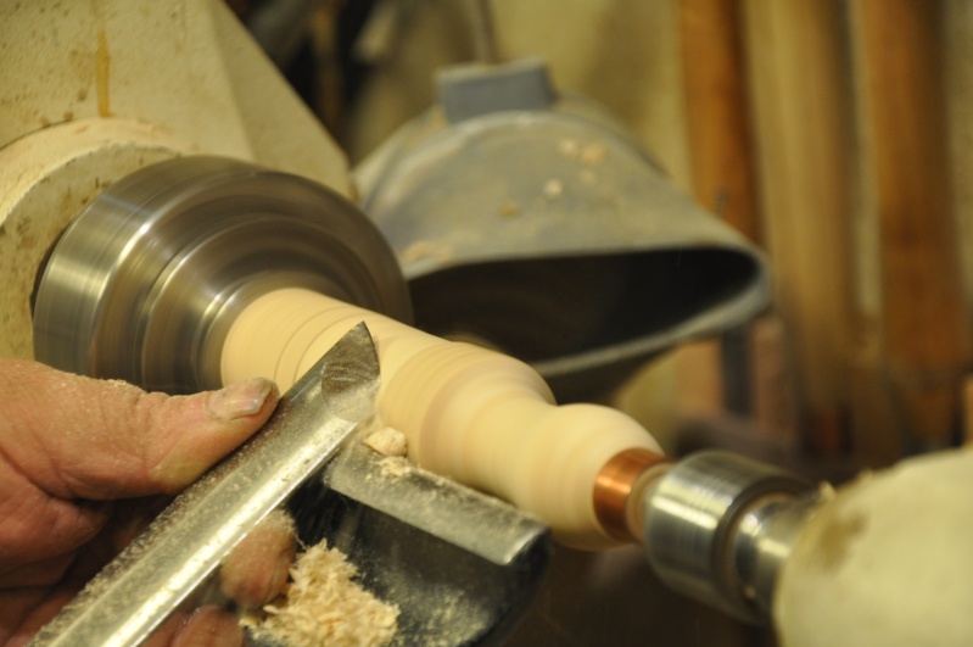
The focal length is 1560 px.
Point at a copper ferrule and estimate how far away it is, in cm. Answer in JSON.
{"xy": [622, 491], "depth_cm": 39.2}
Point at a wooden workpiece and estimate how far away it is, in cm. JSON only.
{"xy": [452, 406], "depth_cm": 43.6}
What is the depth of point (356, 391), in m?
0.45
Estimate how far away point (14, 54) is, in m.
0.53
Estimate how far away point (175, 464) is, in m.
0.46
